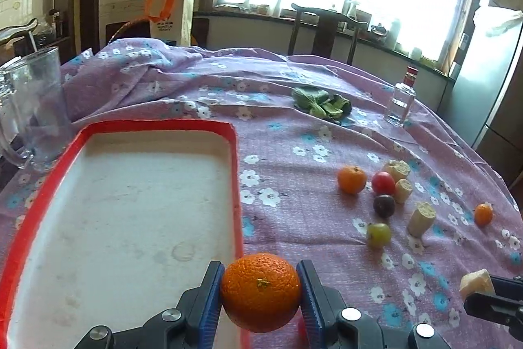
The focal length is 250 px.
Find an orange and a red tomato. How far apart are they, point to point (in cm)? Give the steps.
Orange: pixel (260, 285), depth ≈ 9.9 cm
Red tomato: pixel (382, 181), depth ≈ 28.7 cm
Difference in the image plane ≈ 16.4 cm
Depth difference = 28.7 - 9.9 = 18.8 cm
Straight-line distance = √(difference in the image plane² + depth difference²) = √(16.4² + 18.8²) = 24.9 cm
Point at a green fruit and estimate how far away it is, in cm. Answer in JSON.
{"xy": [380, 234], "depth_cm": 22.8}
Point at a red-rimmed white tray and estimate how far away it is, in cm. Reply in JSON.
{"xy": [126, 225], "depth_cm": 21.2}
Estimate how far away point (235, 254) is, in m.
0.202
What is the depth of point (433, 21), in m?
1.118
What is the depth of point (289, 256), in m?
0.217
